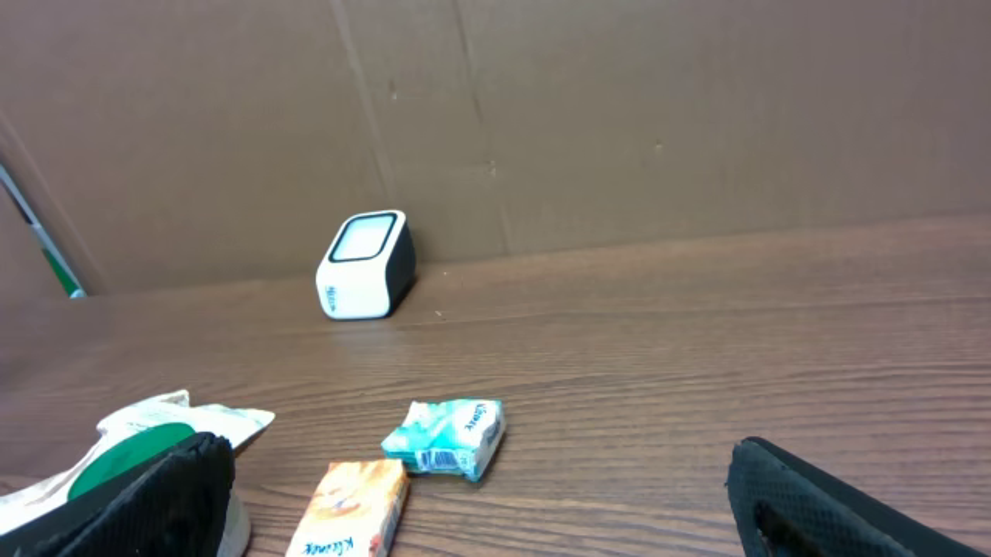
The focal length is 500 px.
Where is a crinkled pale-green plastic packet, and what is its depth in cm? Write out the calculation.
Position in the image: (445, 440)
Endpoints: (397, 429), (497, 442)
Size in pixels = sqrt((497 - 397)^2 + (442 - 429)^2) = 101 px
Physical size: about 6.9 cm
Distance from the camera = focal length * physical size / size in pixels = 500 * 6.9 / 101 = 34.2 cm
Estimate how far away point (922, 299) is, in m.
0.410
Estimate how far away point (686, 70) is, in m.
0.524
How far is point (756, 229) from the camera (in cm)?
58.1
